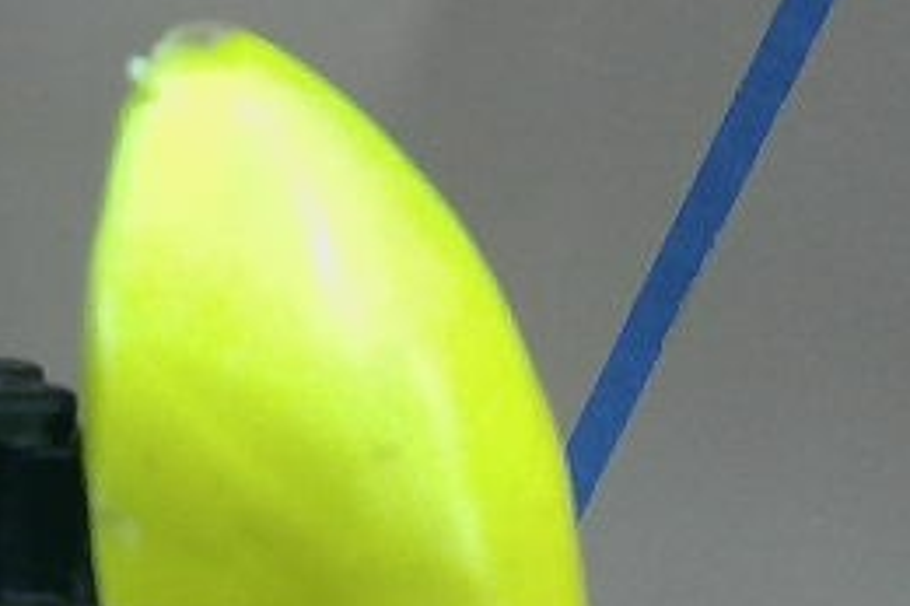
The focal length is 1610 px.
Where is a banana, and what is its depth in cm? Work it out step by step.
Position in the image: (323, 446)
Edges: (92, 515), (561, 452)
Size in the image = sqrt((561 - 92)^2 + (515 - 452)^2) = 473 px
True size: about 3.9 cm
Depth = focal length * true size / size in the image = 1610 * 3.9 / 473 = 13.3 cm
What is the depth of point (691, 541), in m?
0.362
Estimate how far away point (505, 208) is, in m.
0.376
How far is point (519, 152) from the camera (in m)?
0.374
